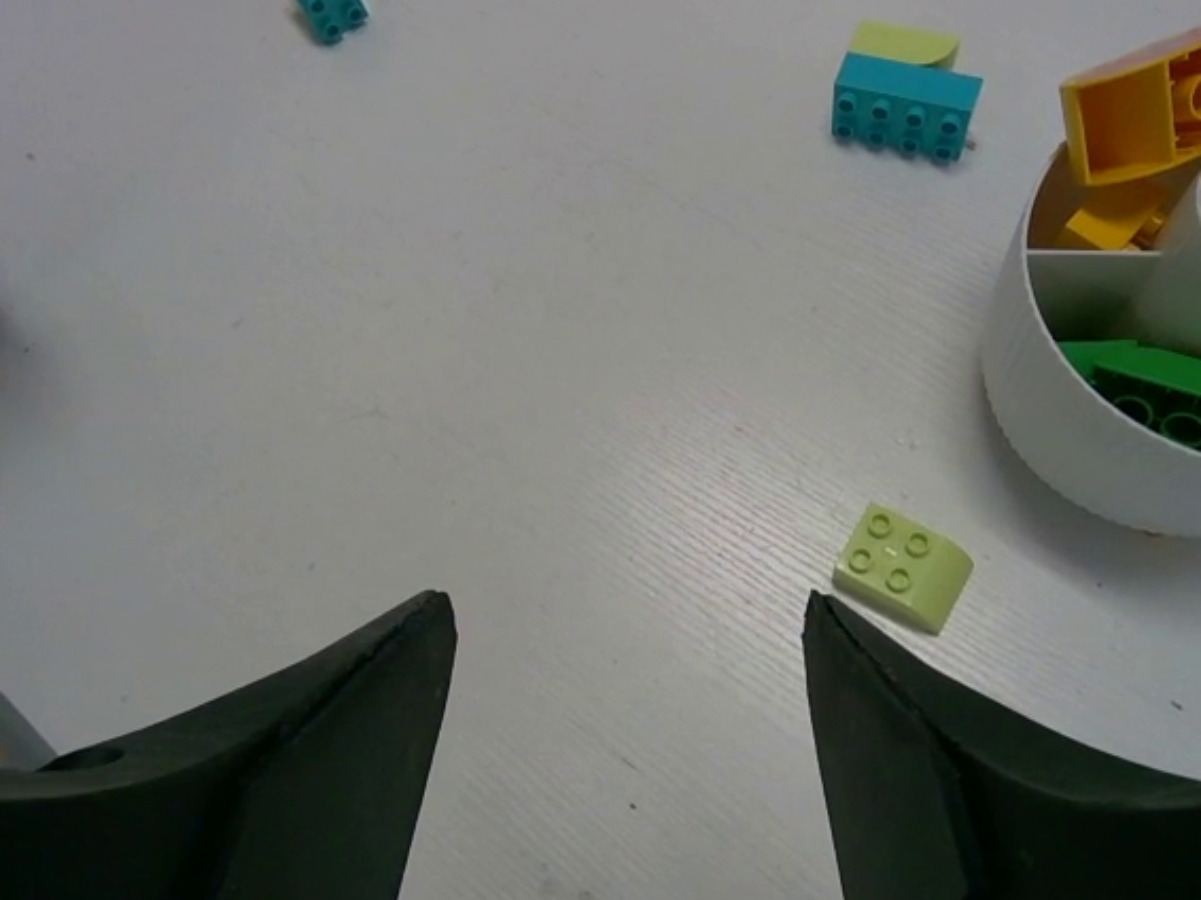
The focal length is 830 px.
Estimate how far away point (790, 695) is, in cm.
33.1
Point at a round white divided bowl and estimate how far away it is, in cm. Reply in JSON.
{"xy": [1117, 468], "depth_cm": 27.3}
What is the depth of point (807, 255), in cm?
39.0
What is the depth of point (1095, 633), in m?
0.321
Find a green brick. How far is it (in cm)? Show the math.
Pixel: (900, 567)
Endpoints: (850, 542), (958, 596)
Size in pixels = √((958 - 850)² + (596 - 542)²) = 121 px
True size ≈ 4.7 cm
Depth = focal length · true size / size in pixels = 830 · 4.7 / 121 = 32.2 cm
